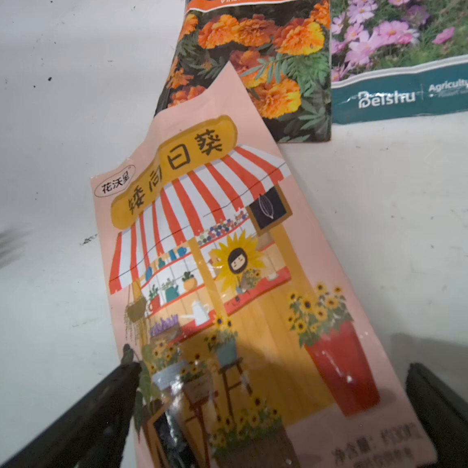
Prompt: Checking: how far is the marigold packet at [270, 383] from my camera right now?
Response: 3.6 inches

